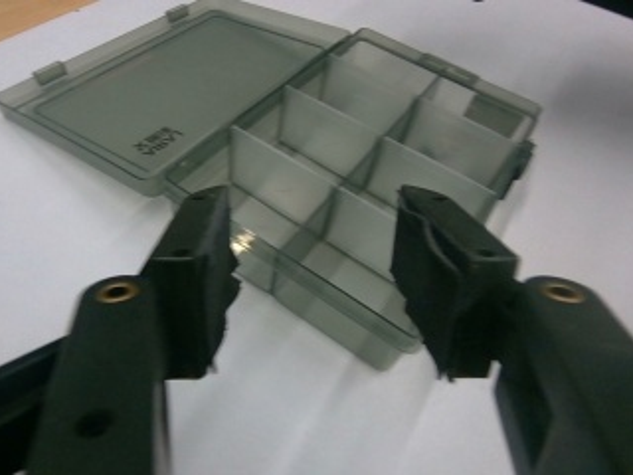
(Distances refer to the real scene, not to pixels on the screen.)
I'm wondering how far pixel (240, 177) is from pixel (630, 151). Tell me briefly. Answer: approx 30.1 cm
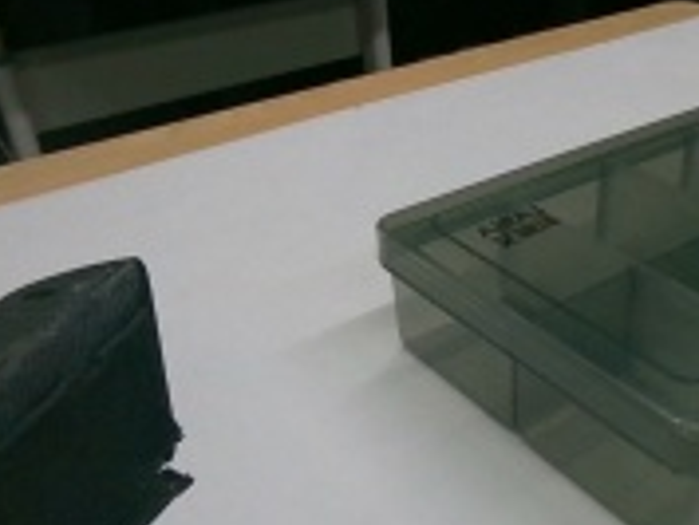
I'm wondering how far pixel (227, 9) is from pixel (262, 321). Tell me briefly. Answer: approx 147.4 cm
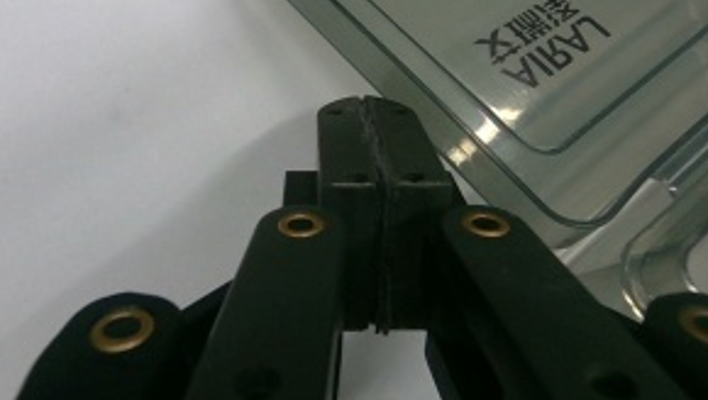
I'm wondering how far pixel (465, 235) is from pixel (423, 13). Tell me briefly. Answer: approx 6.9 cm
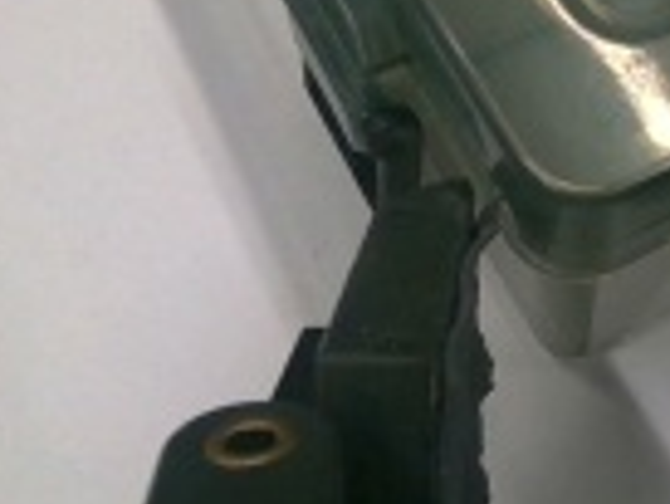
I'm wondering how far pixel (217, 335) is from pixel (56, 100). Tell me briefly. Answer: approx 4.5 cm
